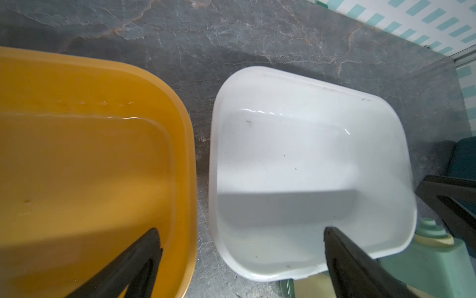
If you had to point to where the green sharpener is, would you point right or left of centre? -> right
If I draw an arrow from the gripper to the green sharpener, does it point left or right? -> right
